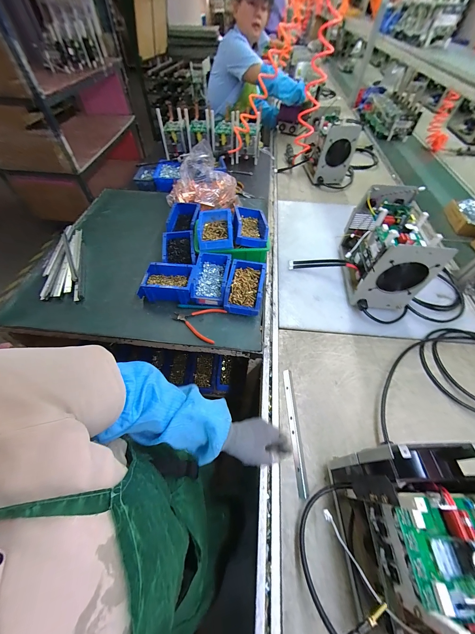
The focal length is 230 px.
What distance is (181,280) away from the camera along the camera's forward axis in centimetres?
70.1

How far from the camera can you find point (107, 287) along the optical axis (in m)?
0.729

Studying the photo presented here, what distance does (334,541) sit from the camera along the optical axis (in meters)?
0.409

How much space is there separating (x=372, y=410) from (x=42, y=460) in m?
0.594

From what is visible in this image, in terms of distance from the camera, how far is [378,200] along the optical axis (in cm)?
68.4

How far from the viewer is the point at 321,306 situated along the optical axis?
0.722m

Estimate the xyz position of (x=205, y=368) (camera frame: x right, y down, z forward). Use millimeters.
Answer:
(-134, 217, 958)

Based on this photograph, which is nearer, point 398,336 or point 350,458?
point 350,458

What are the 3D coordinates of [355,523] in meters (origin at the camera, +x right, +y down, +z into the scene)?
(0.211, 0.367, 0.405)

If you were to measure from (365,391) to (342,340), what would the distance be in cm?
14.4

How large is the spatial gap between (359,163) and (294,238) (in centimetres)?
81.8

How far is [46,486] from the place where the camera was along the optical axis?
159 mm

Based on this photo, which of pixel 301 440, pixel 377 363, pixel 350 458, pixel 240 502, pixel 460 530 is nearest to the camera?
pixel 460 530

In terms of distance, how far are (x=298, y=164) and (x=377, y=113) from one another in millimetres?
821

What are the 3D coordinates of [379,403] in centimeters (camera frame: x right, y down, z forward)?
(33.8, 20.4, 54.1)

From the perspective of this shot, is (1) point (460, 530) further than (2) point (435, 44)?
No

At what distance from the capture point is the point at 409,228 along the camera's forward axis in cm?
59.1

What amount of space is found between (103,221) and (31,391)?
1.052m

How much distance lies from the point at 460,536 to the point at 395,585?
0.113 meters

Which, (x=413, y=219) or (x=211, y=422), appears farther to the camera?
(x=413, y=219)

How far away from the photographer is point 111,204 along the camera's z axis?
3.363 feet

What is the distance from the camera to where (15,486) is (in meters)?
0.146

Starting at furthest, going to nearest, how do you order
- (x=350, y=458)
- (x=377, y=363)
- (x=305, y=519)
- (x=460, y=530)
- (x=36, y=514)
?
(x=377, y=363) → (x=305, y=519) → (x=350, y=458) → (x=460, y=530) → (x=36, y=514)
